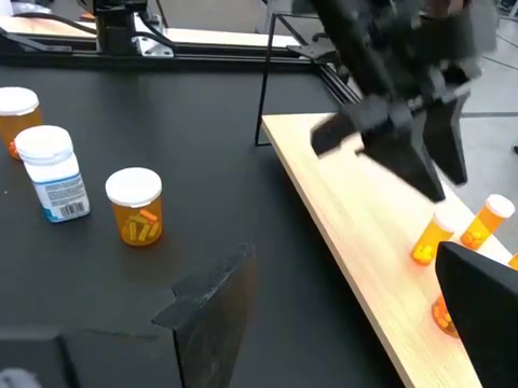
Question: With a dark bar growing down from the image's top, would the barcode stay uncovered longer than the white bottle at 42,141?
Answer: yes

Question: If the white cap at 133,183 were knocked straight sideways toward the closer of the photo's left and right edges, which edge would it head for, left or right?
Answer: left

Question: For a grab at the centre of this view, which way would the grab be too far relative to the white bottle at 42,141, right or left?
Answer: right

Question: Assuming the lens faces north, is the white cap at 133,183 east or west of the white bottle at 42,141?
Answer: east

